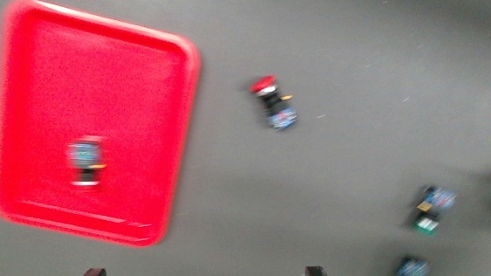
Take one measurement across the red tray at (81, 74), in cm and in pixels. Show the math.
Actual size ≈ 34.0 cm
Opposite edges: (63, 232), (106, 18)
Size in the image = √((106 − 63)² + (232 − 18)²) = 218 px
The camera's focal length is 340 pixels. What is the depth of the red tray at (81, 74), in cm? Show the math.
Distance from the camera = focal length × actual size / size in the image = 340 × 34.0 / 218 = 53.0 cm
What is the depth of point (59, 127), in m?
0.523
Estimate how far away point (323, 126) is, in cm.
53.8
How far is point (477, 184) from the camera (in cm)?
56.9
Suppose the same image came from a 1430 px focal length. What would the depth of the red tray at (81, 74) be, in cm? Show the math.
Distance from the camera = focal length × actual size / size in the image = 1430 × 34.0 / 218 = 223.0 cm
